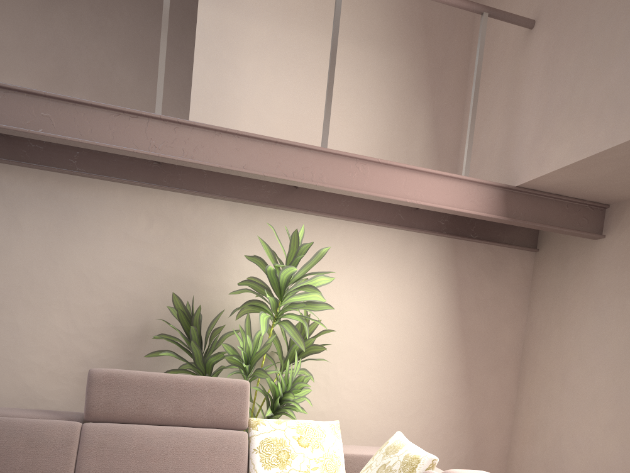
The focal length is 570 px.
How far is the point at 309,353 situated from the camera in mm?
3548

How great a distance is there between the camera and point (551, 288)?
4.12 m

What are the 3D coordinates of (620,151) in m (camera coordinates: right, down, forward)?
(1.46, -0.39, 2.88)

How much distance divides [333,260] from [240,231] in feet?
2.15

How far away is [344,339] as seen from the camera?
396 centimetres

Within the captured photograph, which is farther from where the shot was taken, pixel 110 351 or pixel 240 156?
pixel 110 351

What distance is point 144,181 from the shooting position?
149 inches

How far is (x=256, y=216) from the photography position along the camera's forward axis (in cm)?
394

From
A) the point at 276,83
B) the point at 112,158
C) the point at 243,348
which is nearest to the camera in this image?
the point at 243,348

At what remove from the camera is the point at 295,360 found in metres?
3.30

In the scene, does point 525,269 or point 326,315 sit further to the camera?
point 525,269

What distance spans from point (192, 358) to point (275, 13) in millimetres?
2350

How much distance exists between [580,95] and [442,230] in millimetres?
1325

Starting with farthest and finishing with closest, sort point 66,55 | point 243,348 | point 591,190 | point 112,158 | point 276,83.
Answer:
point 66,55
point 276,83
point 112,158
point 591,190
point 243,348

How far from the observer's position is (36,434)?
2.50 metres

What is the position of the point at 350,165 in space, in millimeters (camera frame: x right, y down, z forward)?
(200, -380, 3385)

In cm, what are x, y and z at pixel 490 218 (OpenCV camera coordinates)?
(106, -10, 356)

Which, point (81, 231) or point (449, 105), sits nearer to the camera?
point (81, 231)

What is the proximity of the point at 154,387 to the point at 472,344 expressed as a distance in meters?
2.44

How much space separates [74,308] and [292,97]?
199 centimetres

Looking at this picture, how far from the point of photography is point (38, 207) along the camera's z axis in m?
3.63

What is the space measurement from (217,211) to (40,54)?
2.75 m

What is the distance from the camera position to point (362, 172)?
339cm
